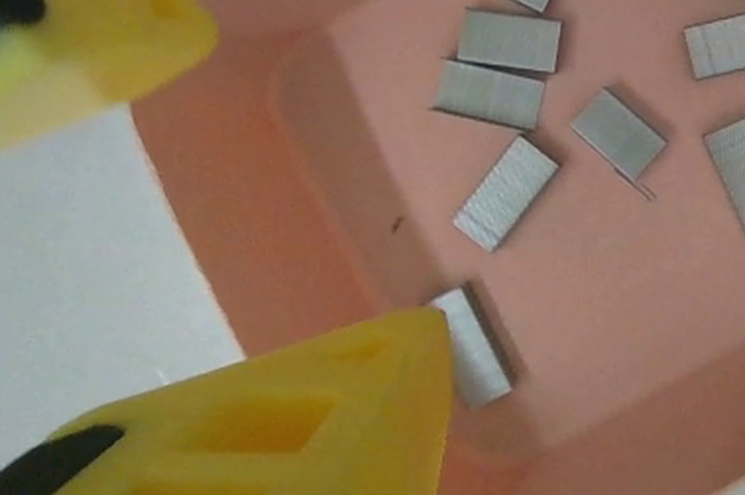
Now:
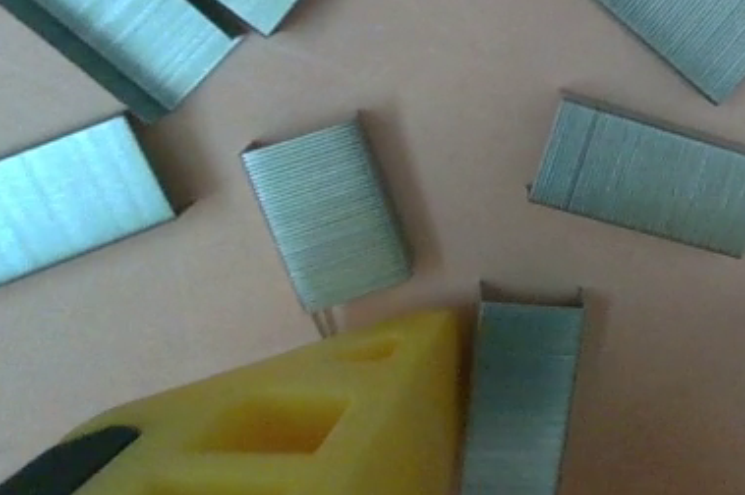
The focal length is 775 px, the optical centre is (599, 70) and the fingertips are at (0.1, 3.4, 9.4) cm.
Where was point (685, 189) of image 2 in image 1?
out of view
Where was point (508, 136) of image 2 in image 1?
[673, 61]
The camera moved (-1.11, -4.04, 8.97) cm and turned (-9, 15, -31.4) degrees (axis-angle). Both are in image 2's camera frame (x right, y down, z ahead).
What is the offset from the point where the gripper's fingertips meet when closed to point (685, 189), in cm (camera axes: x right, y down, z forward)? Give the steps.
Match in image 1: out of view, so can't triangulate
Estimated depth ~ 9.0 cm
Right of the camera = (x - centre x) * depth / focal length = (685 - 599) * 9.0 / 775 = 1.0 cm
Down from the camera = (y - centre y) * depth / focal length = (189 - 70) * 9.0 / 775 = 1.4 cm
Offset = (right, down, depth) - fingertips = (1.0, 1.4, 9.0) - (0.1, 3.4, 9.4) = (0.9, -2.0, -0.4) cm
Would closing now pinch that exact spot? no
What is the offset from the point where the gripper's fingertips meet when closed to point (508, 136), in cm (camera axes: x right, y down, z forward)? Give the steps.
Match in image 1: (673, 61)
Lens distortion: small
With the camera's turn undone = (673, 61) rotated by (9, -15, 31.4) degrees = (505, -71)
Shift in y = -71 - 136 = -207 px
Pixels from centre = -71 - 70 = -141 px
Depth = (focal length * move down - pixels from centre * move ahead) / shift = (775 * (-4.04) - (-141) * 8.97) / (-207) = (-3131 - (-1264.77)) / (-207) = -1866.23 / (-207) = 9.0 cm
Right of the camera = (x - centre x) * depth / focal length = (508 - 599) * 9.0 / 775 = -1.1 cm
Down from the camera = (y - centre y) * depth / focal length = (136 - 70) * 9.0 / 775 = 0.8 cm
Offset = (right, down, depth) - fingertips = (-1.1, 0.8, 9.0) - (0.1, 3.4, 9.4) = (-1.2, -2.6, -0.4) cm
Would closing now pinch that exact spot? no
